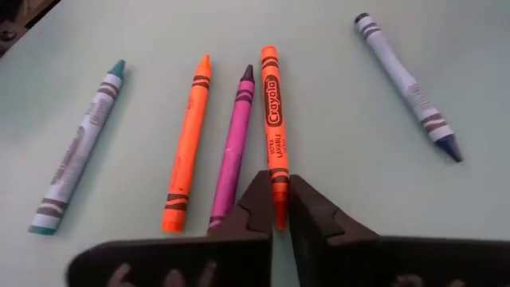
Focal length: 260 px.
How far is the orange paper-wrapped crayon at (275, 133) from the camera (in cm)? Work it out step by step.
Actual size ≈ 8.5 cm
Edge pixels: (270, 45), (282, 230)
Size in the image = √((282 - 270)² + (230 - 45)²) = 185 px
Distance = focal length × actual size / size in the image = 260 × 8.5 / 185 = 11.9 cm
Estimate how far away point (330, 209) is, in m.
0.07
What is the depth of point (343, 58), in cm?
12.7
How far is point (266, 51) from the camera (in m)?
0.12
